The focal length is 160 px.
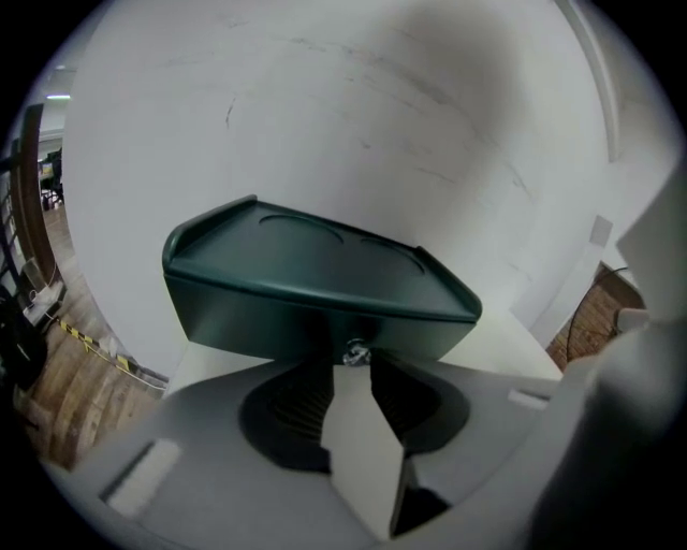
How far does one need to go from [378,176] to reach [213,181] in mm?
193

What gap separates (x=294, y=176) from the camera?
0.520 ft

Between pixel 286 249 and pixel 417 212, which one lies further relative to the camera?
pixel 417 212

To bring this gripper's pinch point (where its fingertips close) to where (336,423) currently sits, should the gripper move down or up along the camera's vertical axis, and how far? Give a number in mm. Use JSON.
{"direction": "down", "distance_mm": 292}

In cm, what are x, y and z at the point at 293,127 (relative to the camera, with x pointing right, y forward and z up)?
(-5.3, 12.9, 15.3)

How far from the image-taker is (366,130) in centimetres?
14.2

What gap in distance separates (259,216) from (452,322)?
198 millimetres

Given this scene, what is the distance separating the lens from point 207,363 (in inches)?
7.69

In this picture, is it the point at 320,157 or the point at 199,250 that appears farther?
the point at 320,157

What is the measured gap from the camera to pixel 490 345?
38.6cm

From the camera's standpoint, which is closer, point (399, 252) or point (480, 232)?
point (399, 252)

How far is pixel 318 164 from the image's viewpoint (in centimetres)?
15.6

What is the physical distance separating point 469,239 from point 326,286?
11.07 inches

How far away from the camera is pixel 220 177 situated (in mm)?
140

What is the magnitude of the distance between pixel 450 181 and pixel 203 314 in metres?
0.295

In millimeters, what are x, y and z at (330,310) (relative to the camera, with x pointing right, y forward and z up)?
(-9, 94, -22)

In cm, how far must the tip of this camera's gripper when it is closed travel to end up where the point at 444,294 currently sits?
9.1

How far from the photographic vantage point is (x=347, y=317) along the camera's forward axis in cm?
9.6

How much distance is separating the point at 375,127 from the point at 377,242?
138mm

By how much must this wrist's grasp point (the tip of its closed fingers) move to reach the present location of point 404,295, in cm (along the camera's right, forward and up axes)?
(3.5, 0.2, 3.8)

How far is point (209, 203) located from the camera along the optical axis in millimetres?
151

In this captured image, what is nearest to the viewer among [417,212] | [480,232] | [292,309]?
[292,309]

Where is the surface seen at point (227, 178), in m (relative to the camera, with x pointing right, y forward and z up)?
(-0.132, 0.142, 0.107)

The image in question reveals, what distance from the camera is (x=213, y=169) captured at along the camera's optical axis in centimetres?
13.2

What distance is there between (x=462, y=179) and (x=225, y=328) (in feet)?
1.021

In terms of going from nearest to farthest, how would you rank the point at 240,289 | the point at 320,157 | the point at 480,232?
the point at 240,289 → the point at 320,157 → the point at 480,232

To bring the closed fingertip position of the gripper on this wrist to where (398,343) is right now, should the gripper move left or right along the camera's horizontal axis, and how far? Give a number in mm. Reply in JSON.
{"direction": "right", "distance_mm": 33}
